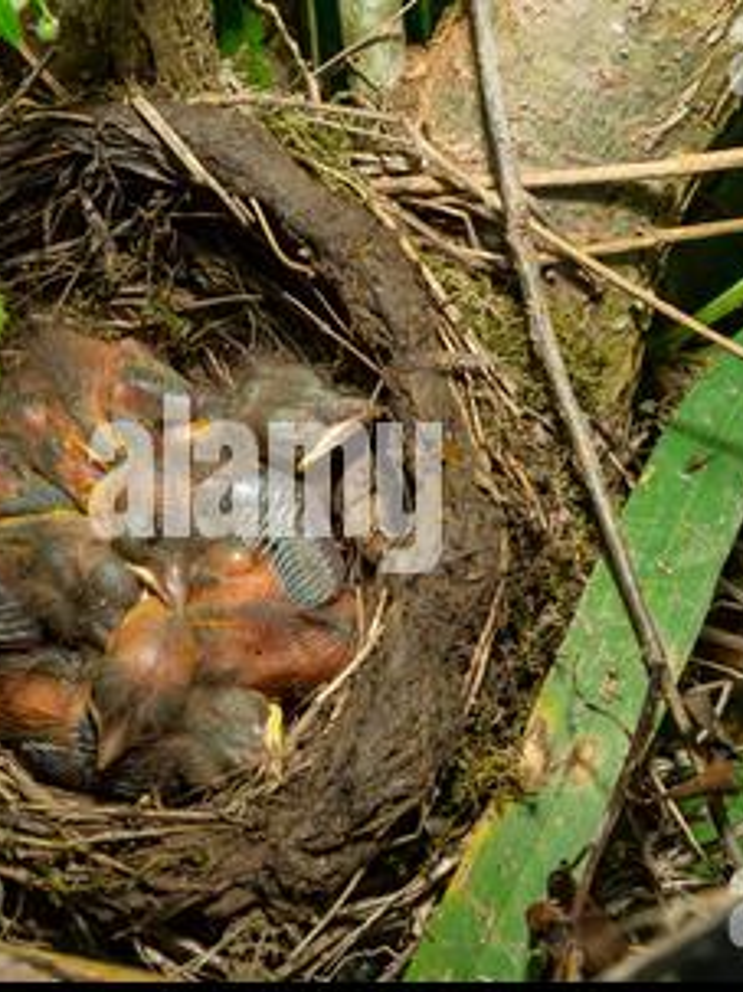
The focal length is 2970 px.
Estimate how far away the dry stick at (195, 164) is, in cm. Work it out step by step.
Edges: (130, 95), (250, 227)
Actual span ≈ 3.5 cm
Apparent span = √((250 - 130)² + (227 - 95)²) = 178 px
Distance = focal length × actual span / apparent span = 2970 × 3.5 / 178 = 58.4 cm
